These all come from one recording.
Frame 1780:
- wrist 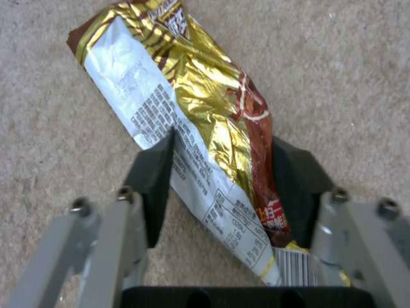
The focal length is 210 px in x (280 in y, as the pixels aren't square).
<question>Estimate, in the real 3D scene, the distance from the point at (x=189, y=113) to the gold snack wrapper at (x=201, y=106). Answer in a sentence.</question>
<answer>The straight-line distance between the point at (x=189, y=113) and the gold snack wrapper at (x=201, y=106) is 7 mm.</answer>
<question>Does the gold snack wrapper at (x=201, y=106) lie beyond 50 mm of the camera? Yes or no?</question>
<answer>yes</answer>
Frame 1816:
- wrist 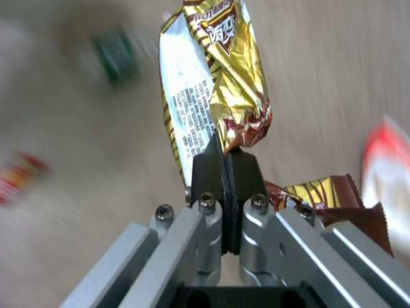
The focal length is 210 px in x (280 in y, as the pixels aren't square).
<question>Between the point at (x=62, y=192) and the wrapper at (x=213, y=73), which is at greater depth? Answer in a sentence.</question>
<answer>Of the two, the point at (x=62, y=192) and the wrapper at (x=213, y=73), the farther is the point at (x=62, y=192).</answer>
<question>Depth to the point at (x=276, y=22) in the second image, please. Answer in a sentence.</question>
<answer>In camera coordinates, the point at (x=276, y=22) in the second image has a depth of 351 mm.</answer>
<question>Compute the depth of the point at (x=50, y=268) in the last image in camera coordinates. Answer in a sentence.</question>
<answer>The range from the camera to the point at (x=50, y=268) in the last image is 220 mm.</answer>
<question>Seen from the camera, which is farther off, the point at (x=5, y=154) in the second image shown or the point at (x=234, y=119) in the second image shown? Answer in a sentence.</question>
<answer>When the point at (x=5, y=154) in the second image shown and the point at (x=234, y=119) in the second image shown are compared by camera distance, the farther is the point at (x=5, y=154) in the second image shown.</answer>
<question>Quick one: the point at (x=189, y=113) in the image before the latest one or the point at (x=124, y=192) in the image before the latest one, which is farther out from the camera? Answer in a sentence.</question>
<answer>Between the point at (x=124, y=192) in the image before the latest one and the point at (x=189, y=113) in the image before the latest one, the object deeper in the scene is the point at (x=189, y=113) in the image before the latest one.</answer>
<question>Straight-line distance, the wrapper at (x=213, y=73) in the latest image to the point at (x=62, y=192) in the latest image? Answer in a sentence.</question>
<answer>The segment joining the wrapper at (x=213, y=73) in the latest image and the point at (x=62, y=192) in the latest image has a length of 223 mm.</answer>
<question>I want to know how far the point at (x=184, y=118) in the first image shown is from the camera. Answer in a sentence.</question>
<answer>The point at (x=184, y=118) in the first image shown lies at roughly 121 mm from the camera.</answer>
